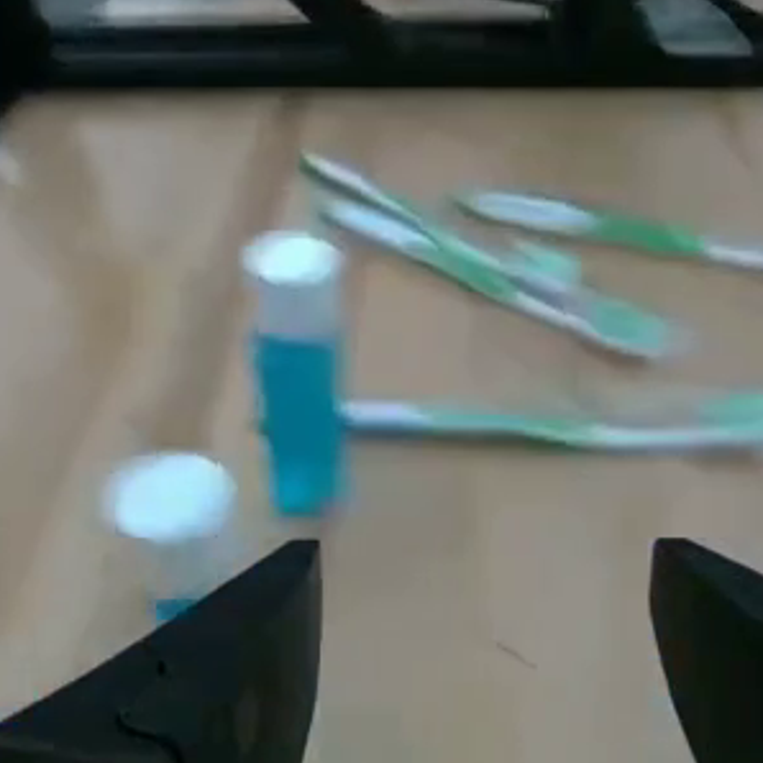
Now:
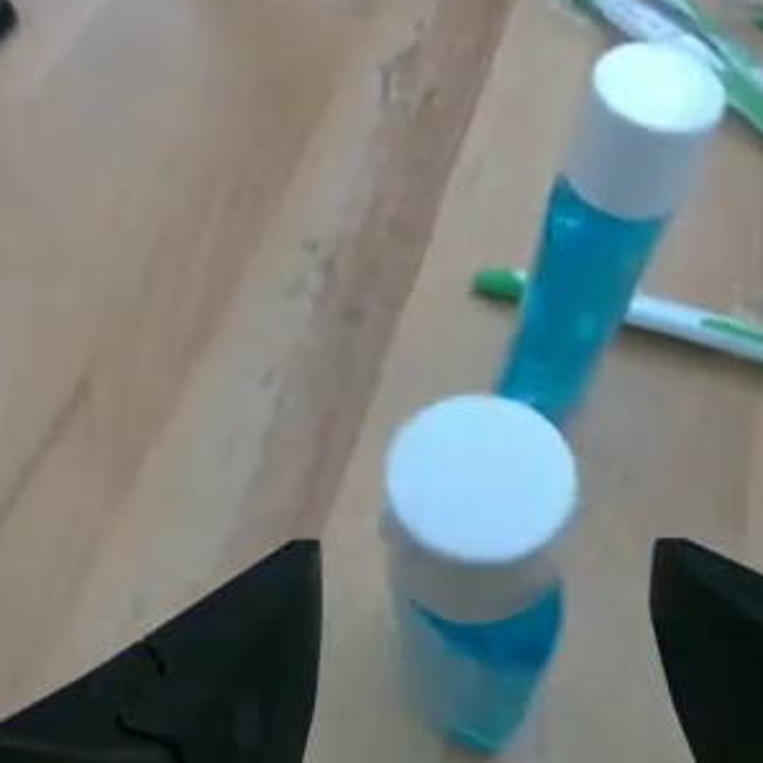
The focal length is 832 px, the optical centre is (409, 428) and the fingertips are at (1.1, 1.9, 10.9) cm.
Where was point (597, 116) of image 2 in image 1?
[260, 286]
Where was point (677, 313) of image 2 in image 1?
[403, 413]
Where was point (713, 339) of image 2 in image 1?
[432, 425]
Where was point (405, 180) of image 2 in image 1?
[201, 360]
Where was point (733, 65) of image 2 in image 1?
[439, 241]
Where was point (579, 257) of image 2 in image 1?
[284, 379]
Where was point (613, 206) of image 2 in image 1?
[285, 338]
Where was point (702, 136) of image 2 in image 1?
[328, 283]
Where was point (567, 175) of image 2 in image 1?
[259, 326]
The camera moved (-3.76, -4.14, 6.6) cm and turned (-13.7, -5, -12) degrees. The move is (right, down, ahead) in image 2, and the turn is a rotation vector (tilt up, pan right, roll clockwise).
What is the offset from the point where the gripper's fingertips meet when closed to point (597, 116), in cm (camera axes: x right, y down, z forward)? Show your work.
Same point in image 1: (260, 286)
Lens distortion: small
With the camera's turn undone = (260, 286) rotated by (13.7, 5, 12) degrees = (382, 49)
Disparity in x = 382 - 597 = -215 px
Pixels from centre = 382 - 409 = -27 px
Depth = (focal length × move right - pixels from centre × move ahead) / disparity = (832 × (-3.76) - (-27) × 6.6) / (-215) = (-3128.32 - (-178.2)) / (-215) = -2950.12 / (-215) = 13.7 cm
Right of the camera = (x - centre x) × depth / focal length = (597 - 409) × 13.7 / 832 = 3.1 cm
Down from the camera = (y - centre y) × depth / focal length = (116 - 428) × 13.7 / 832 = -5.1 cm
Offset = (right, down, depth) - fingertips = (3.1, -5.1, 13.7) - (1.1, 1.9, 10.9) = (2.0, -7.0, 2.8) cm
If I closed now, would that point be between the fingertips? no
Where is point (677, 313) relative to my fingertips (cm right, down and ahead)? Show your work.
Same point in image 1: (403, 413)
Lens distortion: small
With the camera's turn undone = (403, 413) rotated by (13.7, 5, 12) degrees = (501, 217)
Disparity in x = 501 - 677 = -176 px
Pixels from centre = 501 - 409 = 92 px
Depth = (focal length × move right - pixels from centre × move ahead) / disparity = (832 × (-3.76) - 92 × 6.6) / (-176) = (-3128.32 - 607.2) / (-176) = -3735.52 / (-176) = 21.2 cm
Right of the camera = (x - centre x) × depth / focal length = (677 - 409) × 21.2 / 832 = 6.8 cm
Down from the camera = (y - centre y) × depth / focal length = (313 - 428) × 21.2 / 832 = -2.9 cm
Offset = (right, down, depth) - fingertips = (6.8, -2.9, 21.2) - (1.1, 1.9, 10.9) = (5.7, -4.8, 10.3) cm
If I closed now, would that point be between the fingertips? no
